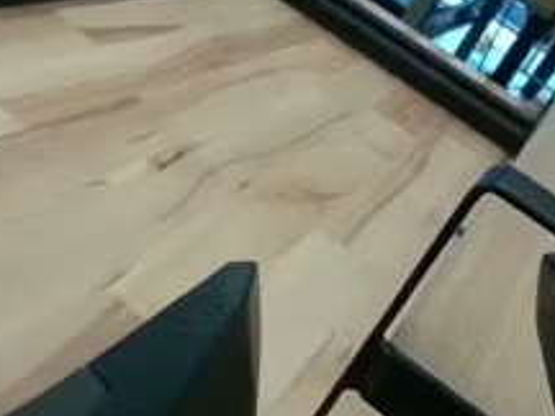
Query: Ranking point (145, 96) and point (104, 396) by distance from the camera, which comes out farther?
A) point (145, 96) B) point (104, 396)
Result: A
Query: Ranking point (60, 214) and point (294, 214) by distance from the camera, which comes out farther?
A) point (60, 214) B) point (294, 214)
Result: B
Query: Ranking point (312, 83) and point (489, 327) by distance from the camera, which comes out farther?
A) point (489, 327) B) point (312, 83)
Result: B
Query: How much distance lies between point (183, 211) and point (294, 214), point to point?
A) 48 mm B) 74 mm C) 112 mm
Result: B
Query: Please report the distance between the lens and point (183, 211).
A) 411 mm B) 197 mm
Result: A
